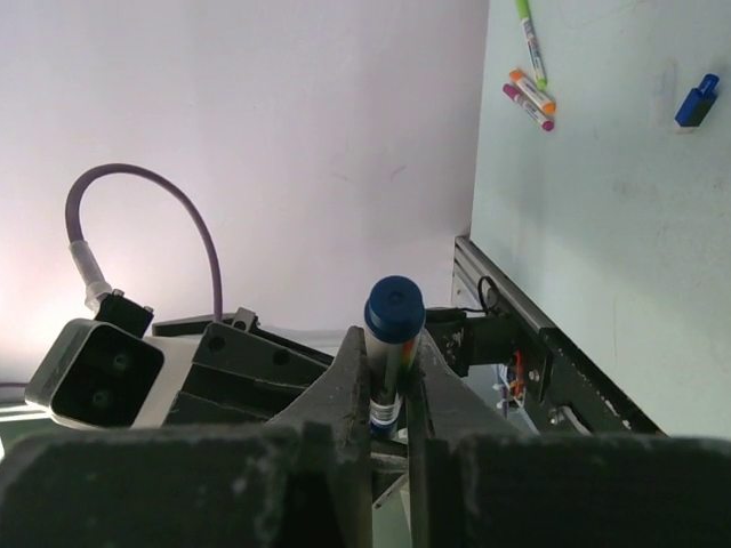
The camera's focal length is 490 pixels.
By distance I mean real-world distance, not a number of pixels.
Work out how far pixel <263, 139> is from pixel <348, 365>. 76.2 cm
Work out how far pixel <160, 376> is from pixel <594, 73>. 43.4 cm
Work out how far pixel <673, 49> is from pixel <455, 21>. 49.9 cm
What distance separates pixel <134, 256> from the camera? 86.8 cm
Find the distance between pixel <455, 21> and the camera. 76.8 cm
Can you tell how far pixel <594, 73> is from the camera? 43.7 cm
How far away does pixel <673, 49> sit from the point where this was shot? 33.7 cm
